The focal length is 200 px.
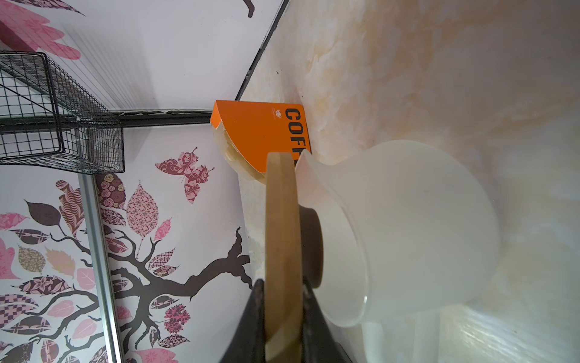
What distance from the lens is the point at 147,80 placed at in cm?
50.7

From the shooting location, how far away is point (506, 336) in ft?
0.366

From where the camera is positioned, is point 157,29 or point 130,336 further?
point 130,336

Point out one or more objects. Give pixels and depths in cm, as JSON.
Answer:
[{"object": "orange box", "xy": [261, 135], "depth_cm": 23.4}]

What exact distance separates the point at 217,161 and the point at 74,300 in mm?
562

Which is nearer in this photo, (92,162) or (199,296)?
(92,162)

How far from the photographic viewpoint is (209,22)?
35.8cm

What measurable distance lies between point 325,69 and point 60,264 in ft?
2.809

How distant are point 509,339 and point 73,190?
2.944 feet

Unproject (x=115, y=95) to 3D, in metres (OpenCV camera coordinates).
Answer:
(-0.455, -0.195, 0.553)

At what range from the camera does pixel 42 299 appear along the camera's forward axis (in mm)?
567

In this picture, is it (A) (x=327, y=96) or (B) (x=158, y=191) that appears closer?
(A) (x=327, y=96)

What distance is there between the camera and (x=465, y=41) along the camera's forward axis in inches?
4.39

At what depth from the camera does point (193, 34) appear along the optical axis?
383 millimetres

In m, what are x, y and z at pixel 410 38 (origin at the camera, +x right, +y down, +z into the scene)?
(0.087, -0.084, 0.137)

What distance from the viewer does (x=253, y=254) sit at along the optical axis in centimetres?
66.8

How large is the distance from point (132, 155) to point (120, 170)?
0.195ft

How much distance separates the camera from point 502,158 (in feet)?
0.341
